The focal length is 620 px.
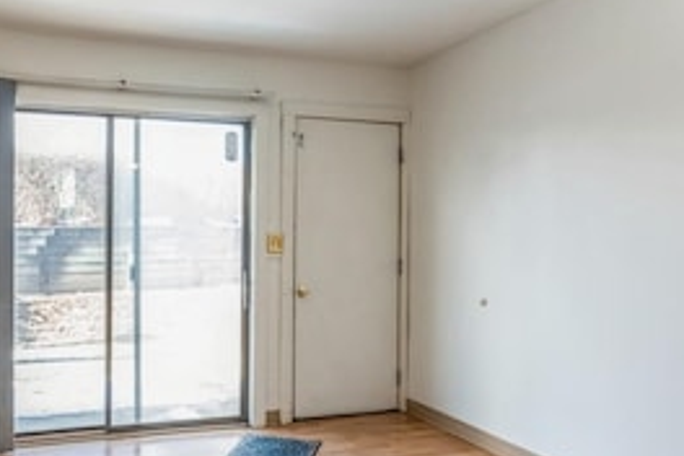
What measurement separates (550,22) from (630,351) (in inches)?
69.6

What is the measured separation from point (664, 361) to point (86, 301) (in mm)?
3069

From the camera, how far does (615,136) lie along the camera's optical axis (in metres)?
3.40

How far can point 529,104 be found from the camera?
389 centimetres

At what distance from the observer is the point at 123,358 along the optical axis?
3.81 meters

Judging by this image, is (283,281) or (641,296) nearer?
(641,296)

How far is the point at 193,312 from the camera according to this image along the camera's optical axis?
4099mm

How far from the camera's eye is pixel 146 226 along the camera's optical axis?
3.91 meters

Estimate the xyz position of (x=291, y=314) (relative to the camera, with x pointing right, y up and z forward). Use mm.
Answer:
(-415, -625, 4370)

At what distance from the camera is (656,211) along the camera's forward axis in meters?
3.18

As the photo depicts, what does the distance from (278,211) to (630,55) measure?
2129mm

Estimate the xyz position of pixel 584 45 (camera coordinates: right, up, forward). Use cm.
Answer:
(113, 90, 357)

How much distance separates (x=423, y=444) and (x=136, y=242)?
2.27 meters

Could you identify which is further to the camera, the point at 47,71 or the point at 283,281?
the point at 283,281

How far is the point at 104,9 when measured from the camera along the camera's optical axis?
3256 mm

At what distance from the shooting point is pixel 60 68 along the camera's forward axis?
356cm

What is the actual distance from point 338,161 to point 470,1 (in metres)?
1.40

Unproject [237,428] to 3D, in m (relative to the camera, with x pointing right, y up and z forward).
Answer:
(-0.76, -1.39, 4.10)

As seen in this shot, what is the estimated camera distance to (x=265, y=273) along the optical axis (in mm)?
4285

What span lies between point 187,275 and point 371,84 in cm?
196
